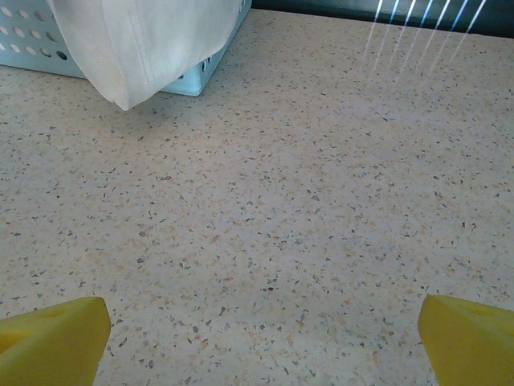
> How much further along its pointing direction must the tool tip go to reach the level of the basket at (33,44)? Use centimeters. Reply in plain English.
The axial distance from the jaws to the basket at (33,44) is 22 cm.
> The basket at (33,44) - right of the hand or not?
no
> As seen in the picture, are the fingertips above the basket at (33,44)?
No.
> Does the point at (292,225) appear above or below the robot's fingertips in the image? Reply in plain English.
In the image, the point at (292,225) is above the robot's fingertips.
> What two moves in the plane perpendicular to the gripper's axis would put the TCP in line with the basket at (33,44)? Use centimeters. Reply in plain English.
In the gripper frame, pointing the fingers straight at the basket at (33,44) calls for a shift of 19 cm left and 7 cm up.
